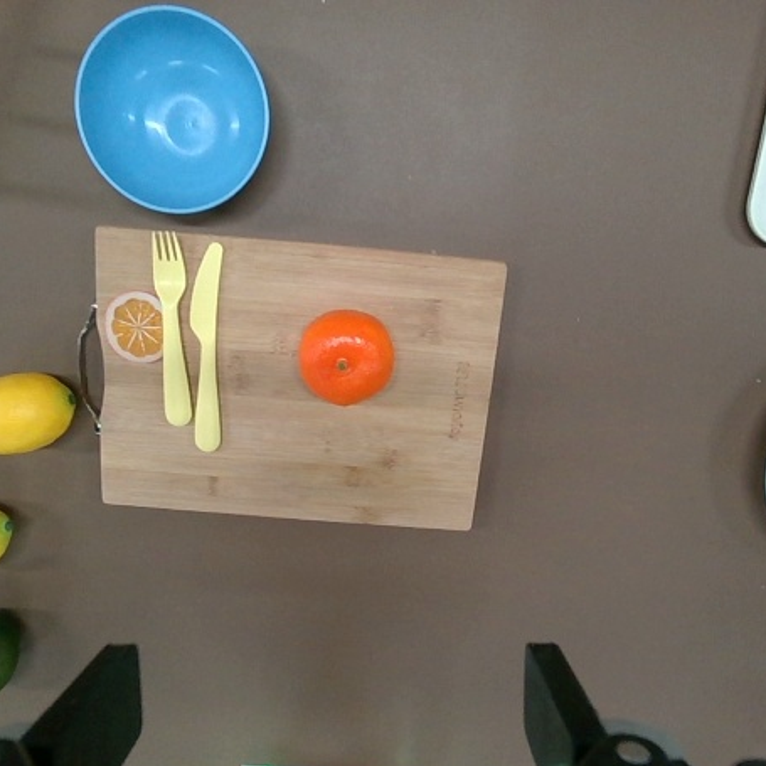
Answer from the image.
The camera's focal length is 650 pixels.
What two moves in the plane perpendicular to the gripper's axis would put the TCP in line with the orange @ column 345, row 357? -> 12 mm to the left, then 73 mm up
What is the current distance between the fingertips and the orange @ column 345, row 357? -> 336 mm
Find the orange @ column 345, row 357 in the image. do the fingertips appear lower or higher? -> lower
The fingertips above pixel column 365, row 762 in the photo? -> yes
